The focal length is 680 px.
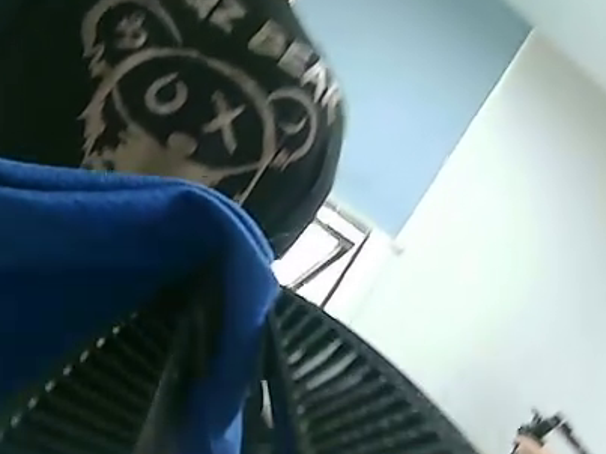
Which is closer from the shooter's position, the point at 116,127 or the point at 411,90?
the point at 116,127

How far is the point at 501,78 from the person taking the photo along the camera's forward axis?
270.2 cm

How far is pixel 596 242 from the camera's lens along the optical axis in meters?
2.865

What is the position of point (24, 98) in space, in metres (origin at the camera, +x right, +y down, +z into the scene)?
(-0.327, -0.151, 0.778)

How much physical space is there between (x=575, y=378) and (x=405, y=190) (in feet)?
3.482

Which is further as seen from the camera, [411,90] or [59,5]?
[411,90]

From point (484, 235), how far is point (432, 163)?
365 millimetres

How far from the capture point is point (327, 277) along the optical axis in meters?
2.434

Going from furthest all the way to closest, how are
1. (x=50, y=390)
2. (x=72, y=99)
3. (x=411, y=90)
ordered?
(x=411, y=90) → (x=72, y=99) → (x=50, y=390)

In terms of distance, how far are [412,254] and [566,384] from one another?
2.792ft

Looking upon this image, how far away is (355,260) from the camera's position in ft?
8.285

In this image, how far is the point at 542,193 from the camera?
109.47 inches

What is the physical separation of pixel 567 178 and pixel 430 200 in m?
0.625

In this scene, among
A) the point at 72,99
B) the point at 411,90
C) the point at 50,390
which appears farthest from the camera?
the point at 411,90

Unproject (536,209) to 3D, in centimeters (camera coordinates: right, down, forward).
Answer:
(93.3, -7.2, 277.2)

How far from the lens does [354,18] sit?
2.493m

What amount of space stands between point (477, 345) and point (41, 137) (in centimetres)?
223.0

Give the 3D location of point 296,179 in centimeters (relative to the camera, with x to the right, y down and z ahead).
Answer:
(-0.8, -6.2, 87.6)

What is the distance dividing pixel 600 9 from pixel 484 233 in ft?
3.035

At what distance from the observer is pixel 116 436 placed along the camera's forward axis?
89mm

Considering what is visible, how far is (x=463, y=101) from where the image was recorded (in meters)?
2.642

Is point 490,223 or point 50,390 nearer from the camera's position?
point 50,390

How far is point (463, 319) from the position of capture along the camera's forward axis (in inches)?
105.54
